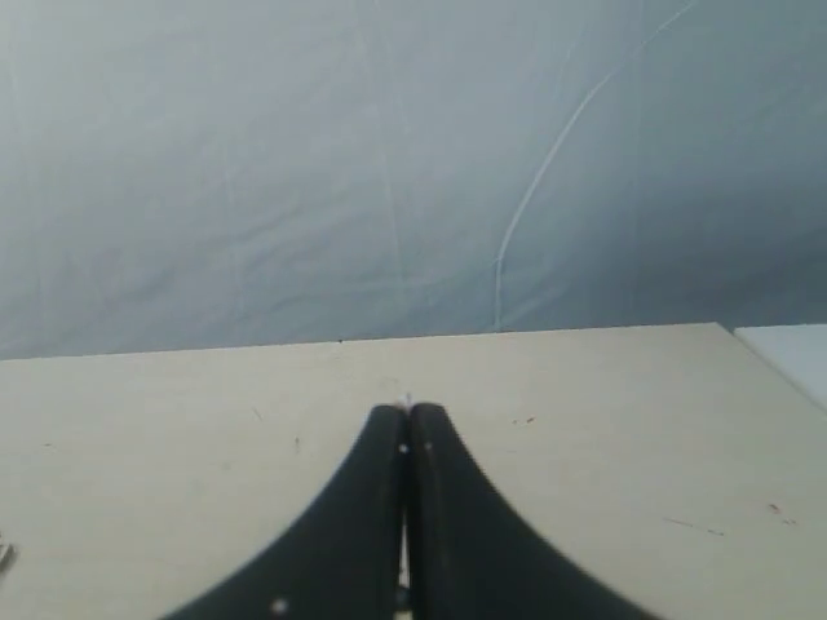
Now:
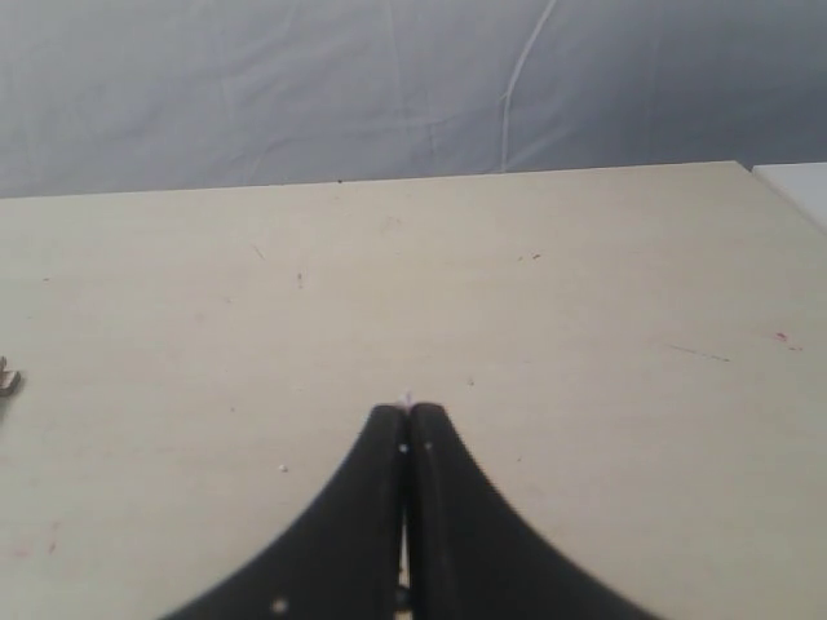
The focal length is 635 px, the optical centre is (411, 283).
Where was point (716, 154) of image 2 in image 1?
[700, 315]
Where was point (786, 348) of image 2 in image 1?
[781, 519]
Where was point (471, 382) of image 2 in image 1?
hidden
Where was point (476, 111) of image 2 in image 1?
[469, 275]
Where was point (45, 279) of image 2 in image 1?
[47, 444]
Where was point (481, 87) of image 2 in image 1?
[473, 253]
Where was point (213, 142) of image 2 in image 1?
[220, 303]
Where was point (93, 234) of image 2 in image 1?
[98, 397]
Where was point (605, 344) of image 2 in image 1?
[601, 515]
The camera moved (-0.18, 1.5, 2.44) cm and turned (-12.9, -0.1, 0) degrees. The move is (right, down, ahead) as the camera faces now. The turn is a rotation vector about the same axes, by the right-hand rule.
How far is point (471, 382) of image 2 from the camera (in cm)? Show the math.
Match in image 1: hidden, so can't triangulate
Estimated depth ≈ 41.0 cm
